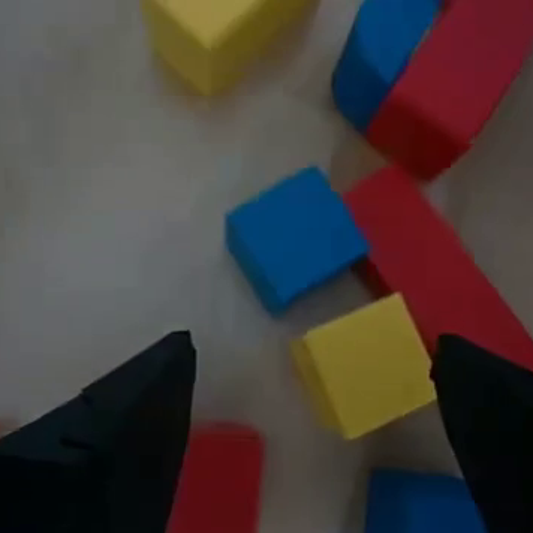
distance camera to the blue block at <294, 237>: 13.3 centimeters
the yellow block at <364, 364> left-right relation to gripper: Right
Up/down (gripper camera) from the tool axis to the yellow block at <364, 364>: Down
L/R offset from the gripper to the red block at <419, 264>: Right by 3.9 centimeters
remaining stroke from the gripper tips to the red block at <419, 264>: 4.6 centimeters
